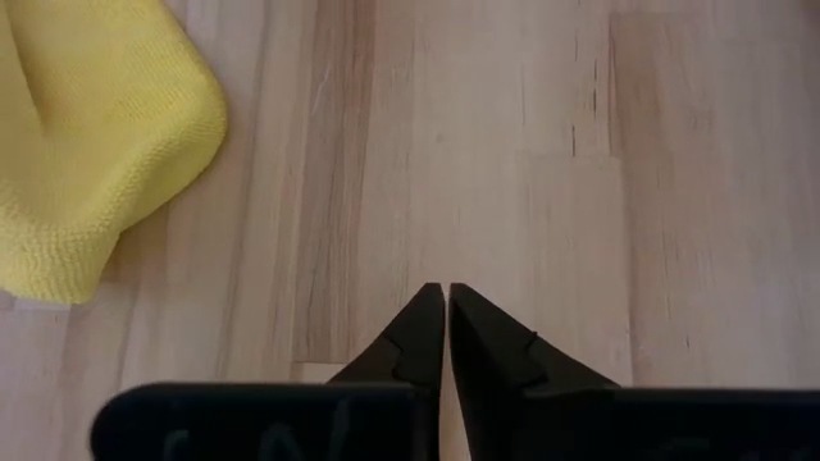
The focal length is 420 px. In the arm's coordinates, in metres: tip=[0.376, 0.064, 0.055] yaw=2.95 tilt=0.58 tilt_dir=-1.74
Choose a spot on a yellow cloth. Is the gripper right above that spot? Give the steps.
Yellow cloth: pixel (112, 106)
Going straight down, the gripper lands at: (440, 317)
Offset right in the picture ≈ -0.128 m
Offset up in the picture ≈ 0.079 m
Picture right, in the arm's axes = (cos(yaw), sin(yaw)) = (cos(2.95), sin(2.95)) = (-0.982, 0.190)
Picture up, in the arm's axes = (-sin(yaw), cos(yaw)) = (-0.190, -0.982)
Move = offset right × picture right + offset up × picture up = -0.128 × (-0.982, 0.190) + 0.079 × (-0.190, -0.982) = (0.111, -0.102) m
Goal = tip + move = (0.376, 0.064) + (0.111, -0.102) = (0.487, -0.038) m
Distance to move = √(0.111² + (-0.102)²) = 0.151 m
Lined up (within 0.02 m)? 0.151 ≥ 0.02, so no
